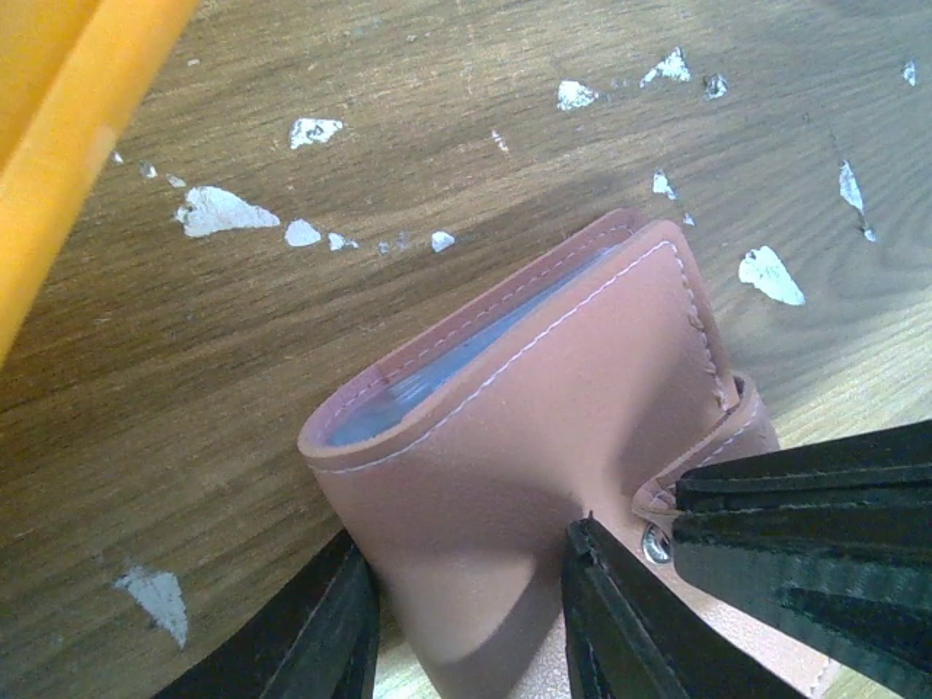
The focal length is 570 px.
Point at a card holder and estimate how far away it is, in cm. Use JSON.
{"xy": [539, 393], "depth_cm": 8.6}
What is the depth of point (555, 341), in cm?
8.6
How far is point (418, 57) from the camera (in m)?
0.094
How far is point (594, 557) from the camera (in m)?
0.077
